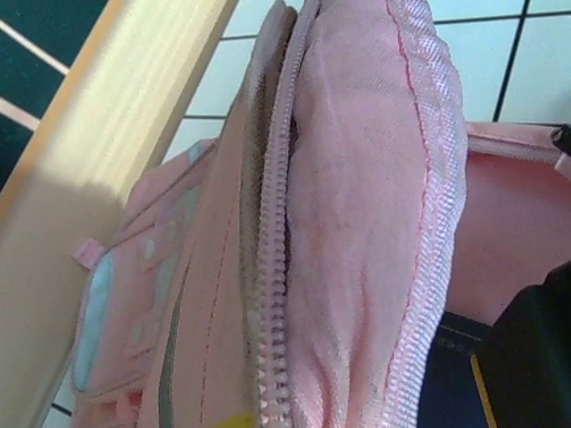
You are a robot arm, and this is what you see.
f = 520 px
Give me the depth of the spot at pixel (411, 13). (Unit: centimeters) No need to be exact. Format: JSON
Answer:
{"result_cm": 8}
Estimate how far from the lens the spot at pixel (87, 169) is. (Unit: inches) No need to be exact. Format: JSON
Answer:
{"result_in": 19}
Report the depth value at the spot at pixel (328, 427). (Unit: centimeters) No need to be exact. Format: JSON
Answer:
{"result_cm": 6}
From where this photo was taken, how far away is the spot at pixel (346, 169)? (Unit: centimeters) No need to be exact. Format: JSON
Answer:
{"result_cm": 7}
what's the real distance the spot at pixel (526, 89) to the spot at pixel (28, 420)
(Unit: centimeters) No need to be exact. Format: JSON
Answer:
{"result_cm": 49}
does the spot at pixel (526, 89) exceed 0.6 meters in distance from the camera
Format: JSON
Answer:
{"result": false}
